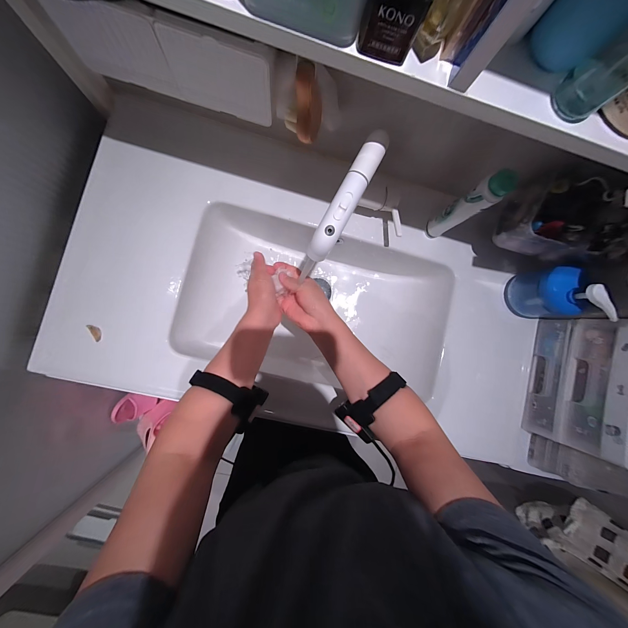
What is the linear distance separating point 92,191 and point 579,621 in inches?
28.79

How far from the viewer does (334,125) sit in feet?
1.322

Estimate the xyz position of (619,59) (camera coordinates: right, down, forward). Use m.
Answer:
(0.232, -0.193, 0.203)

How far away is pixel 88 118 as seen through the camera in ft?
1.488

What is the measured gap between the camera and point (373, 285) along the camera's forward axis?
644mm

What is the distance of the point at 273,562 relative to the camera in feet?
0.649

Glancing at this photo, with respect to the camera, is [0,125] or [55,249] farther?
[55,249]

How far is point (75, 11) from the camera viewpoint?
0.291 m

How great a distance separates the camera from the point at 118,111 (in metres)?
0.460

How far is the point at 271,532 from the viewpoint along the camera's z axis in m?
0.221

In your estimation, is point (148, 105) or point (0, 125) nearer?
point (0, 125)

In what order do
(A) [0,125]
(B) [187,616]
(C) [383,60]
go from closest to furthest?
(B) [187,616] → (C) [383,60] → (A) [0,125]

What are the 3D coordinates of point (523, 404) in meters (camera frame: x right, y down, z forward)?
(0.432, 0.186, 0.550)

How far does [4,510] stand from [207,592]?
62.4cm

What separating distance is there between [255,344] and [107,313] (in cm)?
35.6

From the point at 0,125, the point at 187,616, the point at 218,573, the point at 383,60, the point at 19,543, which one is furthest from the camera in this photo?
the point at 19,543

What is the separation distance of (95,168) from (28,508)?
0.679 m

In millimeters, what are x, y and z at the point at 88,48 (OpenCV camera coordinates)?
(-280, -329, 331)

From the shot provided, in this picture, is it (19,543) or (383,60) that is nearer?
(383,60)

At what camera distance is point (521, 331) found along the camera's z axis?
56.0cm

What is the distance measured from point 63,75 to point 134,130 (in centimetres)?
10.0

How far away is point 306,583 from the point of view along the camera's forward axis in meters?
0.186

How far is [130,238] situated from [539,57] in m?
0.640
